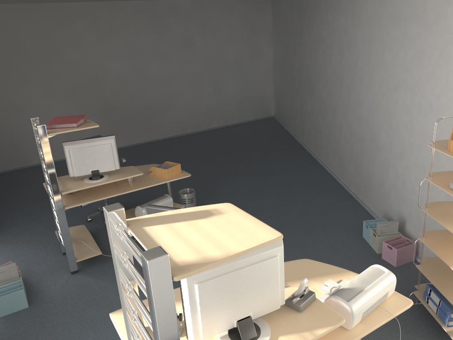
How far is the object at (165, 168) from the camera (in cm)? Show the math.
Edge pixels: (152, 175), (180, 164)
Real span: about 35.2 cm
Apparent span = sqrt((180 - 152)^2 + (175 - 164)^2) = 30 px
Focal length: about 390 px
Distance from the camera = focal length * real span / apparent span = 390 * 35.2 / 30 = 457.6 cm
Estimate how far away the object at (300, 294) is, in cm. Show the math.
Edge pixels: (307, 279), (285, 305)
Real span: about 17.4 cm
Apparent span = sqrt((307 - 285)^2 + (305 - 279)^2) = 34 px
Distance from the camera = focal length * real span / apparent span = 390 * 17.4 / 34 = 199.6 cm
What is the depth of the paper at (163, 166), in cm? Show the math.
Edge pixels: (155, 166), (173, 166)
Real span: about 20.6 cm
Apparent span = 173 - 155 = 18 px
Distance from the camera = focal length * real span / apparent span = 390 * 20.6 / 18 = 446.3 cm
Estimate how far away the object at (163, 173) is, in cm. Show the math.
Edge pixels: (150, 173), (181, 173)
Real span: about 35.9 cm
Apparent span = 181 - 150 = 31 px
Distance from the camera = focal length * real span / apparent span = 390 * 35.9 / 31 = 451.6 cm
